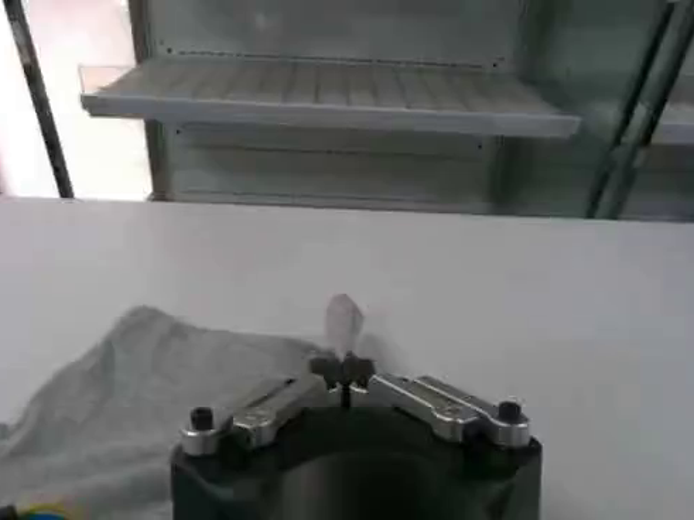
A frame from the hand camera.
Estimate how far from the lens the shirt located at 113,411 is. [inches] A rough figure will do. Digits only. 8
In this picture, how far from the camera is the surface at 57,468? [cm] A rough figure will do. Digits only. 18
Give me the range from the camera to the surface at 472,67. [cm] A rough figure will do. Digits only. 114
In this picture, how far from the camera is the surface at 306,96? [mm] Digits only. 889
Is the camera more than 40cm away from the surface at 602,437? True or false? False.
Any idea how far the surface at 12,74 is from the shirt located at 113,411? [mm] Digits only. 1637
